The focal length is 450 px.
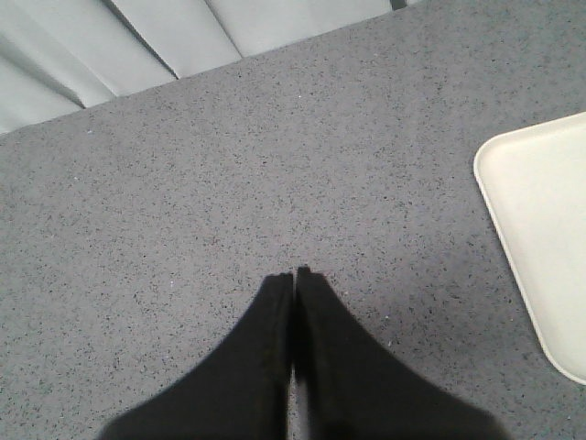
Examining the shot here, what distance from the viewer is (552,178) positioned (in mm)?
401

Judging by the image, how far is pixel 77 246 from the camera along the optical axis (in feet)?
1.697

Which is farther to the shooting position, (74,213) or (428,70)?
(74,213)

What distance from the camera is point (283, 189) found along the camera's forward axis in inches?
18.76

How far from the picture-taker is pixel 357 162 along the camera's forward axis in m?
0.466

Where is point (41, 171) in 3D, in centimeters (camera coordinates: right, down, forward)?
(-32.5, -3.6, 58.4)

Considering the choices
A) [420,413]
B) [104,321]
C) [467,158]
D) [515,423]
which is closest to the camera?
[420,413]

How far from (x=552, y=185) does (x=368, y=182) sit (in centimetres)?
16.2

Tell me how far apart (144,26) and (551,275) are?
0.471 m

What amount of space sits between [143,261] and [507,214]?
14.35 inches

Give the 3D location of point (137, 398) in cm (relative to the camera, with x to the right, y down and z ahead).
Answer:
(-14.5, 18.5, 42.2)

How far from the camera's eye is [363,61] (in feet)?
1.706

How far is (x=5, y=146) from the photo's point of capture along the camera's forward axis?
2.051ft

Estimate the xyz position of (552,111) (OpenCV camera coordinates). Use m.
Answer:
(0.246, -0.084, 0.431)

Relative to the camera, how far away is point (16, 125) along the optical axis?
2.049 feet

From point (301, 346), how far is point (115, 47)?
518 millimetres

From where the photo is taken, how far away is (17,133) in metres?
0.629

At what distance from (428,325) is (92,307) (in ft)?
1.116

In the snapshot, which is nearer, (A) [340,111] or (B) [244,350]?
(B) [244,350]

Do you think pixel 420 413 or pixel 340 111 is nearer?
pixel 420 413

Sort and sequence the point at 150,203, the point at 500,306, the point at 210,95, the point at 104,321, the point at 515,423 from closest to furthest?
the point at 515,423 → the point at 500,306 → the point at 104,321 → the point at 150,203 → the point at 210,95

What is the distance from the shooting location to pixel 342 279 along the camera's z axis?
41.7 cm

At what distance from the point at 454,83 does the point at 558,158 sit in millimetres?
128
